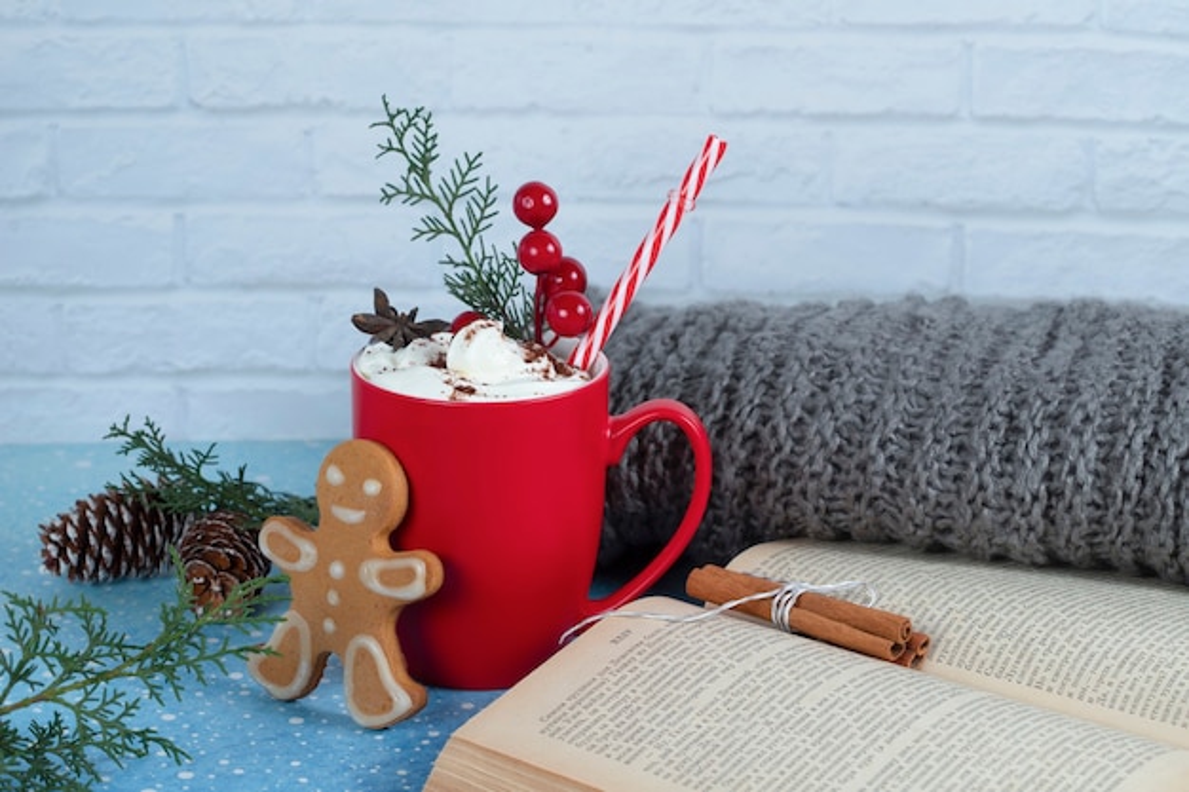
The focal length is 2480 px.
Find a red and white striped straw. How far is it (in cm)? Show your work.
Location: (648, 253)
Edge pixels: (576, 365), (720, 139)
Size in pixels = √((720 - 576)² + (365 - 139)²) = 268 px
True size ≈ 8.8 cm
Distance from the camera = focal length · true size / size in pixels = 2480 · 8.8 / 268 = 81.4 cm
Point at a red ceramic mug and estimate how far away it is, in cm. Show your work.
Location: (511, 519)
Edge pixels: (424, 682), (599, 359)
Size in pixels = √((599 - 424)² + (682 - 359)²) = 367 px
True size ≈ 11.7 cm
Distance from the camera = focal length · true size / size in pixels = 2480 · 11.7 / 367 = 79.1 cm
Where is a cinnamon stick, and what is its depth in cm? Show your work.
Location: (798, 616)
Edge pixels: (690, 574), (899, 656)
Size in pixels = √((899 - 690)² + (656 - 574)²) = 225 px
True size ≈ 7.3 cm
Distance from the camera = focal length · true size / size in pixels = 2480 · 7.3 / 225 = 80.5 cm
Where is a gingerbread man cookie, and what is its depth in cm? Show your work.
Location: (348, 589)
Edge pixels: (352, 715), (356, 441)
Size in pixels = √((356 - 352)² + (715 - 441)²) = 274 px
True size ≈ 8.6 cm
Distance from the camera = focal length · true size / size in pixels = 2480 · 8.6 / 274 = 77.8 cm
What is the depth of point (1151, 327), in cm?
86.2
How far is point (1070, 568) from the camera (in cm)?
84.2
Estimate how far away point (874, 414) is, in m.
0.841
